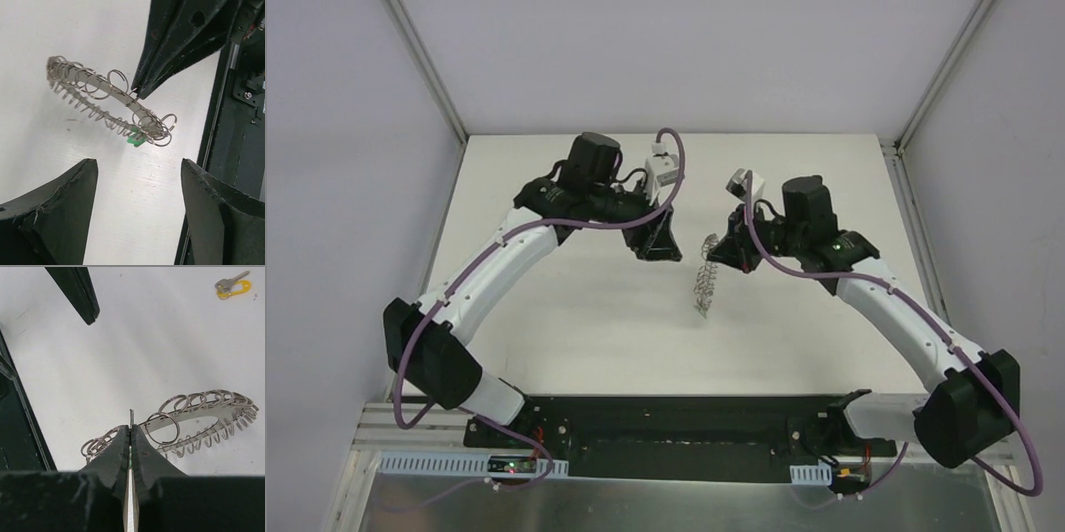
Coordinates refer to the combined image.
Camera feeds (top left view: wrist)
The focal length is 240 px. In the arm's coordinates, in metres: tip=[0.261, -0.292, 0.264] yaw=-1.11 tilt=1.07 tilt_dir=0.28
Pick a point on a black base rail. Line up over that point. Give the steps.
Black base rail: pixel (234, 110)
Where the gripper would land: (90, 170)
Gap right in the image: about 0.283 m
Gap up in the image: about 0.123 m
Image right, in the arm's axes = (cos(yaw), sin(yaw)) = (cos(-1.11), sin(-1.11)) = (0.445, -0.896)
Image up, in the arm's axes = (-sin(yaw), cos(yaw)) = (0.896, 0.445)
Move = gap right * image right + gap up * image up = 0.283 * (0.445, -0.896) + 0.123 * (0.896, 0.445) = (0.236, -0.199) m
New position = tip + move = (0.261, -0.292) + (0.236, -0.199) = (0.497, -0.491) m
Length of the move = sqrt(0.236^2 + (-0.199)^2) = 0.309 m
Already lined up (within 0.02 m)? 0.309 >= 0.02, so no
